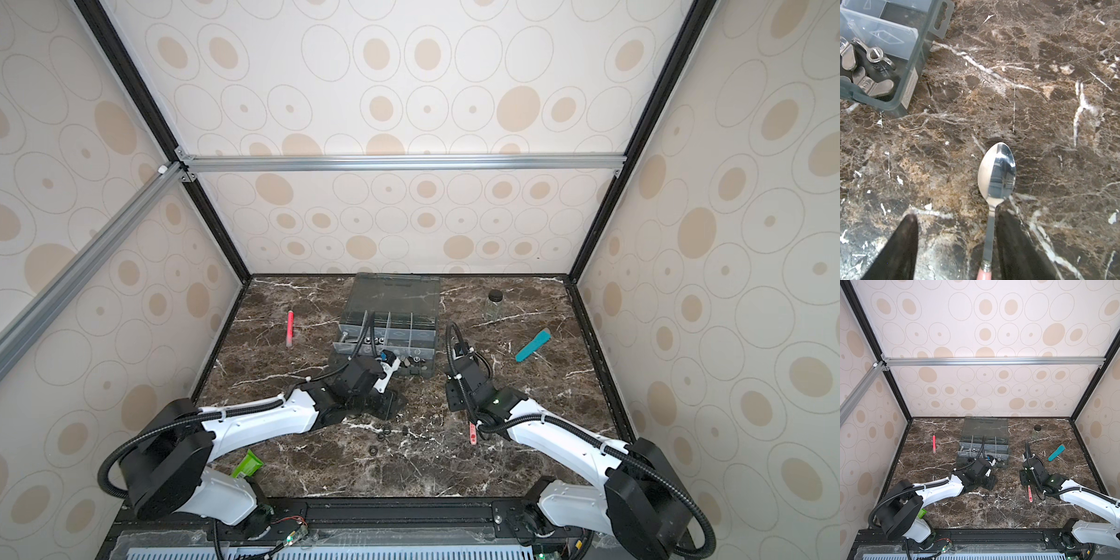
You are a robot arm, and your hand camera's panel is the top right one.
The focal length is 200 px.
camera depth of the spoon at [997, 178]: 17.3 cm.
